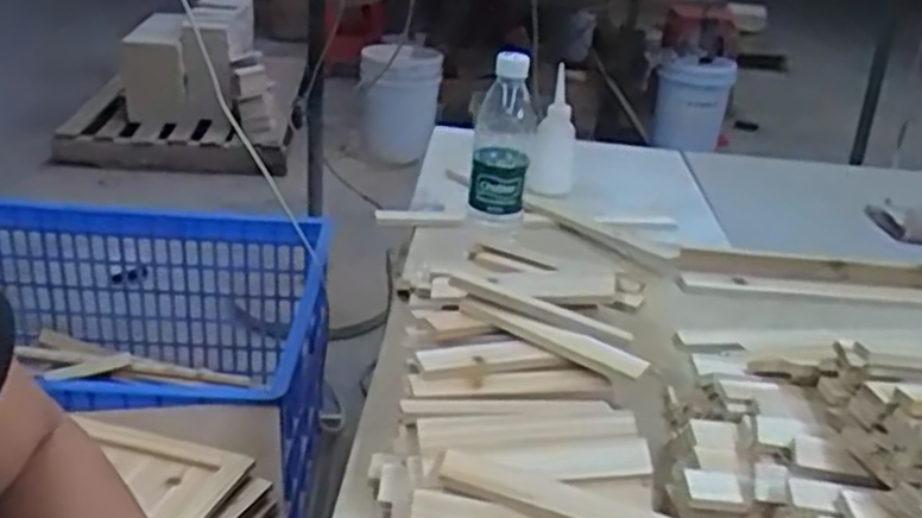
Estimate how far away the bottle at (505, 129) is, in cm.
95.4
